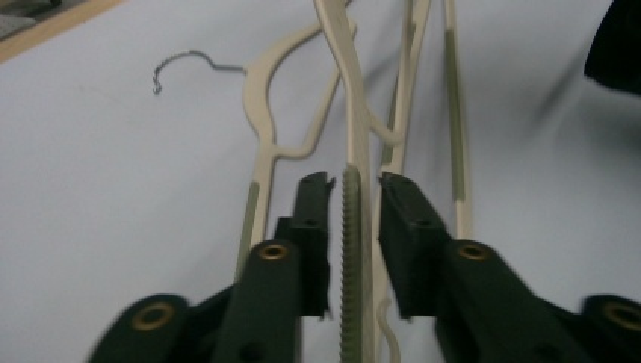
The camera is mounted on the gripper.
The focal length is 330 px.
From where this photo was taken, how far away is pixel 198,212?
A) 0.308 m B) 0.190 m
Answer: B) 0.190 m
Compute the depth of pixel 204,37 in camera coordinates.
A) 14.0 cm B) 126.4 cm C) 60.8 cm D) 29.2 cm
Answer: D) 29.2 cm
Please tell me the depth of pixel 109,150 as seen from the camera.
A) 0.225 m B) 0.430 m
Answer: A) 0.225 m
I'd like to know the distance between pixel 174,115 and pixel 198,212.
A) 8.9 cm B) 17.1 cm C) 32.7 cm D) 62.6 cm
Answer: A) 8.9 cm
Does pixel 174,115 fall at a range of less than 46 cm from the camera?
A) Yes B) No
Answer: A) Yes
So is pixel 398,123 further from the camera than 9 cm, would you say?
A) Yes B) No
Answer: A) Yes
